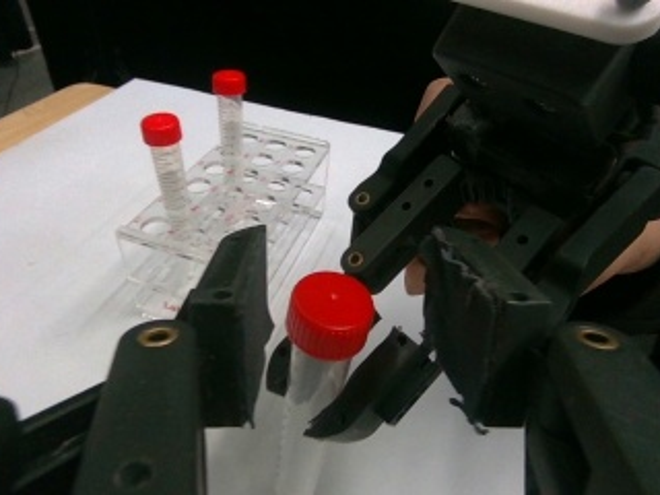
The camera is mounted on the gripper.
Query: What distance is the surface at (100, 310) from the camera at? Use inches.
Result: It's about 12 in away.
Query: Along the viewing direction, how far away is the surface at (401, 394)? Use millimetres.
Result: Depth: 129 mm.
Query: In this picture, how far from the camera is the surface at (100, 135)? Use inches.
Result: Close to 18 in.
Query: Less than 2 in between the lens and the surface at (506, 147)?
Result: no
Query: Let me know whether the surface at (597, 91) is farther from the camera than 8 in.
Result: no
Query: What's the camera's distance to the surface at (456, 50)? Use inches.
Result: Roughly 5 in from the viewpoint.
